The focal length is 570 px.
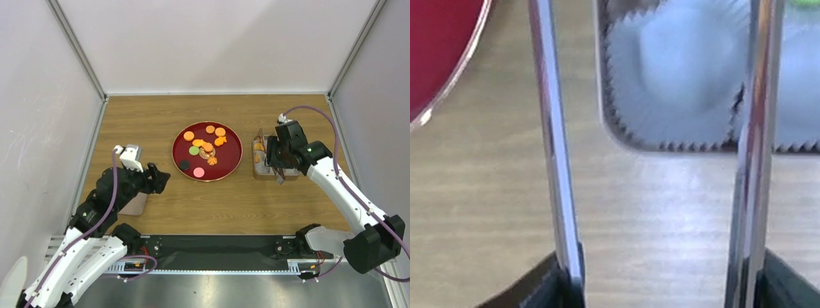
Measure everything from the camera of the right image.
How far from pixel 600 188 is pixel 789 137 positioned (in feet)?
0.36

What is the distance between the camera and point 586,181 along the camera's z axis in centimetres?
32.0

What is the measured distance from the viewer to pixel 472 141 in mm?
331

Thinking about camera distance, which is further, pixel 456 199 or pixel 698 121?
pixel 456 199

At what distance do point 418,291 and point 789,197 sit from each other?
9.28 inches

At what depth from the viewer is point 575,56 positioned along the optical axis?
12.04 inches

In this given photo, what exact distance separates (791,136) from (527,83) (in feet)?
0.46

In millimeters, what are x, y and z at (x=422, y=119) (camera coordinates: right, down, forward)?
(-98, -17, 303)

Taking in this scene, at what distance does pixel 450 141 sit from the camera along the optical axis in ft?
1.10

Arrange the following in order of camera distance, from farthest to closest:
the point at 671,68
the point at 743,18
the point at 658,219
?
the point at 658,219, the point at 671,68, the point at 743,18

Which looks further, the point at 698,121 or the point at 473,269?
the point at 473,269

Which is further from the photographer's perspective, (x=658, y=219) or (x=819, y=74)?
(x=658, y=219)

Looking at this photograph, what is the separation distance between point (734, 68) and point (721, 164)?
53 mm

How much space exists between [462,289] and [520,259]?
0.153 feet

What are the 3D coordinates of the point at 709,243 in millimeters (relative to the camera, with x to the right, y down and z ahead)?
(52, 49, 310)

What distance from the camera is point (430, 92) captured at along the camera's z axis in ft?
1.07

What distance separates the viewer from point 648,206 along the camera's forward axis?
314 mm

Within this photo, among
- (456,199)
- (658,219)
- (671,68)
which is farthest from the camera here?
(456,199)

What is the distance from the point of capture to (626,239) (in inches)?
12.69

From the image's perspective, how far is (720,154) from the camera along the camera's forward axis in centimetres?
26.3

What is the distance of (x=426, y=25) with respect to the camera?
12.60 inches

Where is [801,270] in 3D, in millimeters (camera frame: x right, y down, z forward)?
(103, 64, 302)

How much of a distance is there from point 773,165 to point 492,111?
0.510ft
